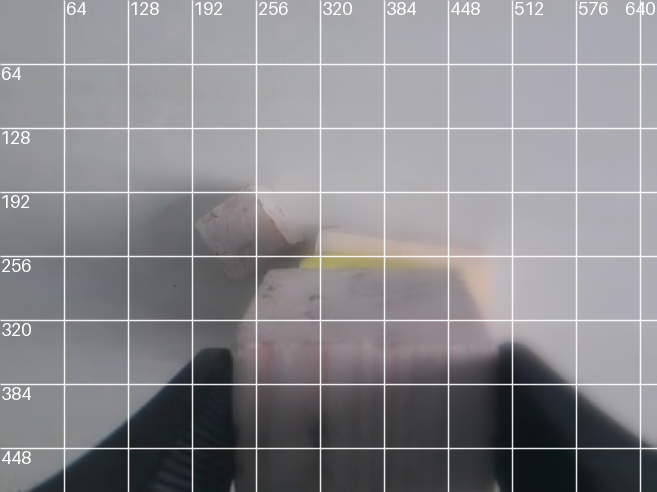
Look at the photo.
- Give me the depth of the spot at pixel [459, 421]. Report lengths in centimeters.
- 11 cm
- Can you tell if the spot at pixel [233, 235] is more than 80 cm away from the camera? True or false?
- false
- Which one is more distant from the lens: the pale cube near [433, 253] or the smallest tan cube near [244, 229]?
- the smallest tan cube
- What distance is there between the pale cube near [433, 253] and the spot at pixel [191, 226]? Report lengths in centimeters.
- 17 cm
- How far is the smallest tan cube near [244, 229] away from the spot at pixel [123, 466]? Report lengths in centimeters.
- 26 cm
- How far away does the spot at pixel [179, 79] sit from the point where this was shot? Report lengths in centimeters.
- 39 cm
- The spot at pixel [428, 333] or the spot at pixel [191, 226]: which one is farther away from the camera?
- the spot at pixel [191, 226]
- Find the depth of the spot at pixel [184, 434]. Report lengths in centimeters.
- 9 cm
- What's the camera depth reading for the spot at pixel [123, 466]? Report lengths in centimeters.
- 8 cm
